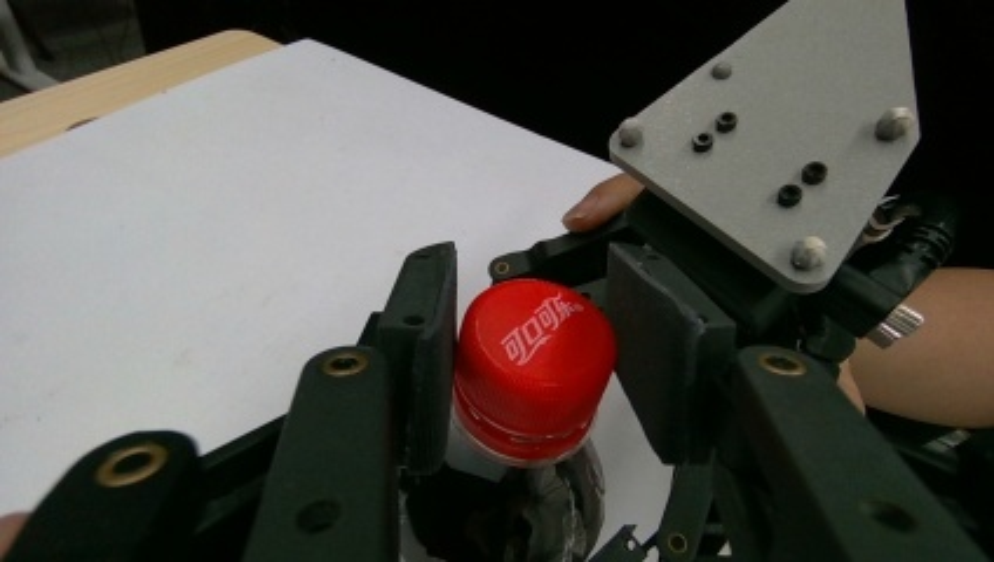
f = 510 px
What's the grasp width for the red cap? -> Roughly 0.028 m.
